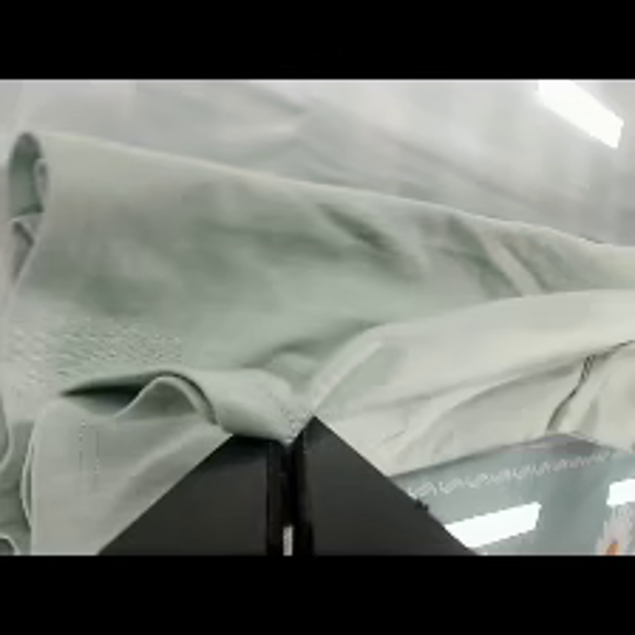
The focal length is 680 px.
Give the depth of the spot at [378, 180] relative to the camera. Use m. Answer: About 0.343 metres
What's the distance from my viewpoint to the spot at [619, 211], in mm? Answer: About 558 millimetres
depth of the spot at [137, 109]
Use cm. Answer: About 24.6 centimetres
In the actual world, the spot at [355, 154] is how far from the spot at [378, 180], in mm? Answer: About 21 millimetres
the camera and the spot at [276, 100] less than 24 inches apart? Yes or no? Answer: Yes
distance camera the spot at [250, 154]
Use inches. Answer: About 11.2 inches
